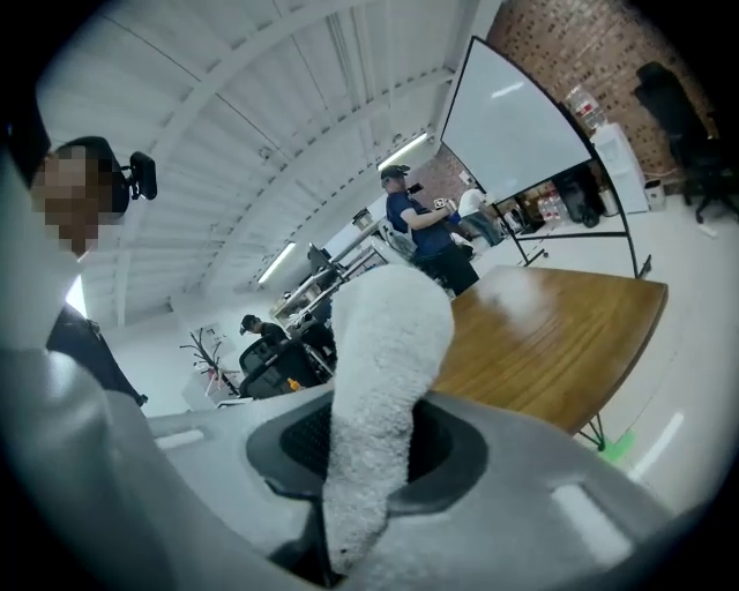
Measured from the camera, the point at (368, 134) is 89 inches away.
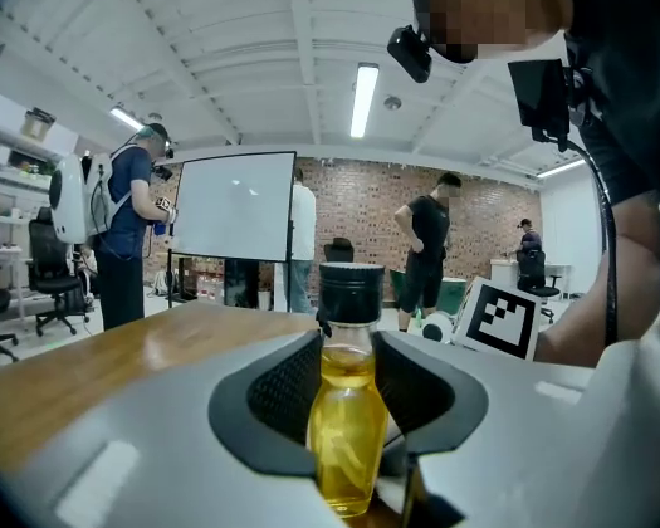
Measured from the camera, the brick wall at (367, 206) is 118 inches away.
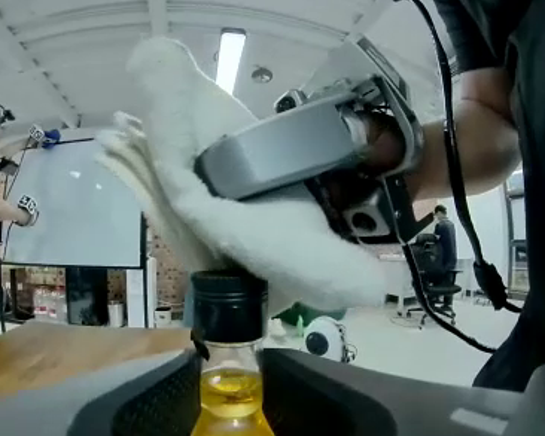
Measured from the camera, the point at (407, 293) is 127 inches away.
